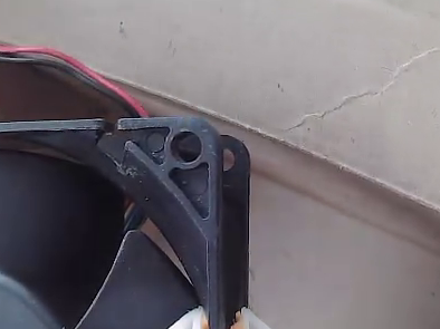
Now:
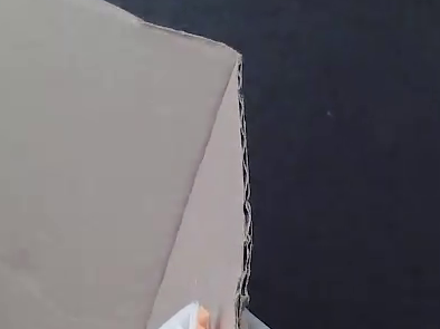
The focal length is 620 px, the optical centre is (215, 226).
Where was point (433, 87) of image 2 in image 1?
out of view
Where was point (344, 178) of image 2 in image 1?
out of view
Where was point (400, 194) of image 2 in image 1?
out of view
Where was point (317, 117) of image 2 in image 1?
out of view
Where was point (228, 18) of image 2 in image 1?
out of view
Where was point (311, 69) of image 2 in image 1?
out of view
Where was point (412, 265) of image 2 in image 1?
out of view
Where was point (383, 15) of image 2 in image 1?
out of view
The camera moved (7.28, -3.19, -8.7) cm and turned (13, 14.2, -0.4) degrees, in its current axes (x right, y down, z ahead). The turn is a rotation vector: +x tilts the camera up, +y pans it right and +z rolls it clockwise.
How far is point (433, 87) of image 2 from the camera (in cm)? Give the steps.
Same point in image 1: out of view, so can't triangulate
Estimated depth ≈ 32.6 cm
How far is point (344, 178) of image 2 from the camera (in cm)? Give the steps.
Same point in image 1: out of view, so can't triangulate
Estimated depth ≈ 31.4 cm
